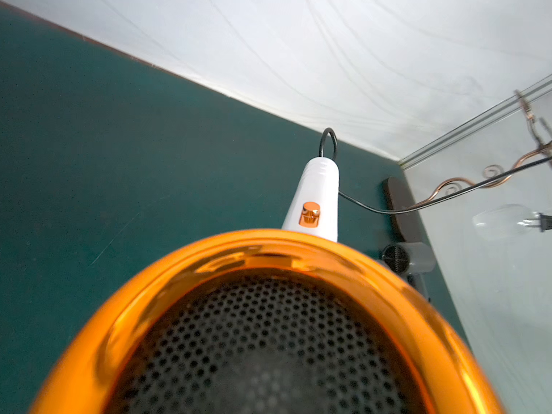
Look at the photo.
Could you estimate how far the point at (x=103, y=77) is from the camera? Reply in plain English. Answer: It's about 13.9 inches away.
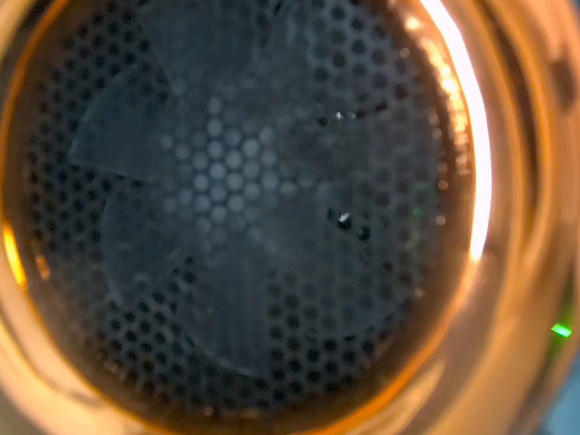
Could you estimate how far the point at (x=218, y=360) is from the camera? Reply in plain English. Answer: It's about 2.1 inches away.
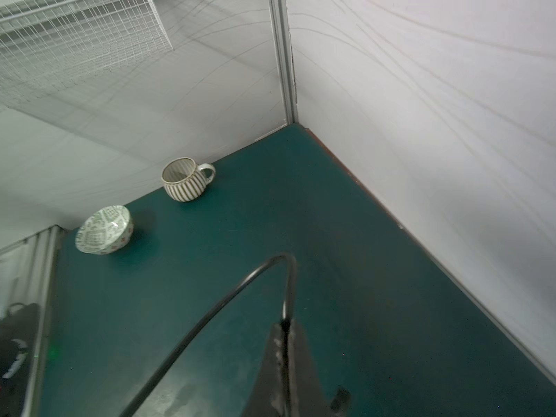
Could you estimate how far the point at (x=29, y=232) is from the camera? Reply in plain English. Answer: It's about 25.5 inches away.
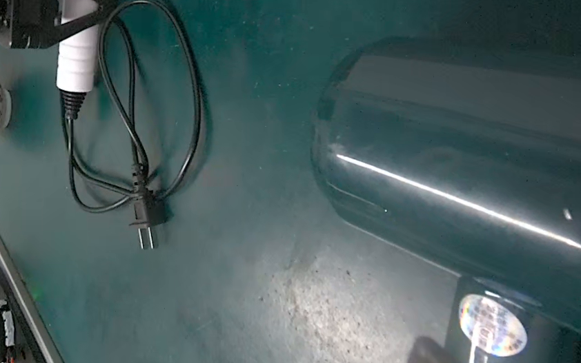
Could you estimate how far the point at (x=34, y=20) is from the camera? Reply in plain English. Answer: It's about 11.4 inches away.
